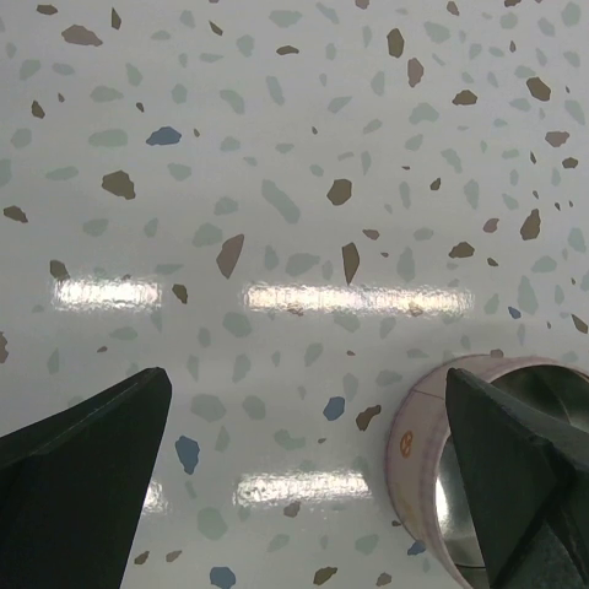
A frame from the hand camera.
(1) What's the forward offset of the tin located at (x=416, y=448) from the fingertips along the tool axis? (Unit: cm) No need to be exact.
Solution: Approx. 3cm.
